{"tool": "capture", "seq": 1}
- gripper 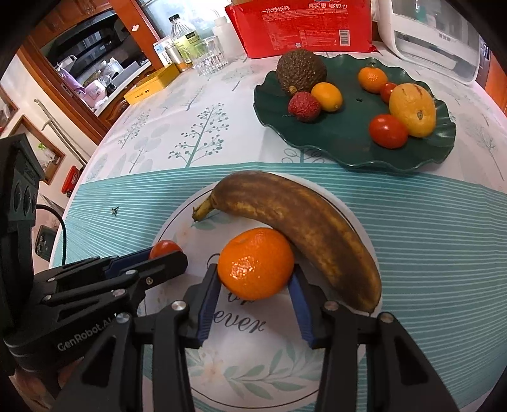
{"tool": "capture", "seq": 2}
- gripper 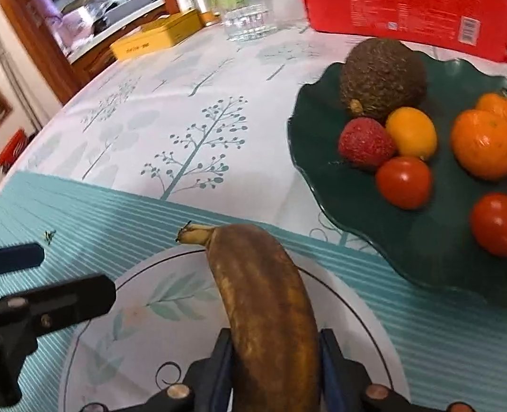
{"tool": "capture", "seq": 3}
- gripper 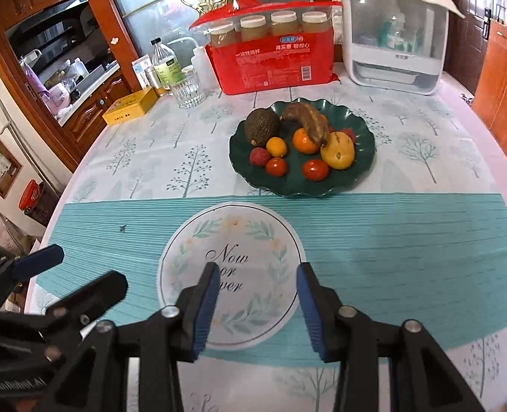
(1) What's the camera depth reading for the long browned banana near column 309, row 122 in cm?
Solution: 29.9 cm
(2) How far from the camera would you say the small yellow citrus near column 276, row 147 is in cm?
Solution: 34.5 cm
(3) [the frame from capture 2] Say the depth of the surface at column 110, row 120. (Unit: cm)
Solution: 32.8 cm
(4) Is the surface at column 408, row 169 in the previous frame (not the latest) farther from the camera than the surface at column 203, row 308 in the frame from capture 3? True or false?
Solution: true
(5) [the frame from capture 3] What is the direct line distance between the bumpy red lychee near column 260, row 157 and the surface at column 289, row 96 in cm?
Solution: 24.0 cm
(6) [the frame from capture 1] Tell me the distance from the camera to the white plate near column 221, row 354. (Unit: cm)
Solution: 11.5 cm
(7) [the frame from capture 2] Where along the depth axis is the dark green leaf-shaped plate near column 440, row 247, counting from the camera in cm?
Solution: 12.1 cm
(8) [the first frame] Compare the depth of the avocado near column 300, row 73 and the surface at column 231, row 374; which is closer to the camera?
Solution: the surface at column 231, row 374
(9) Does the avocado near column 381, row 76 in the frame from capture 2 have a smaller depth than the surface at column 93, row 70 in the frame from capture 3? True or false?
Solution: true
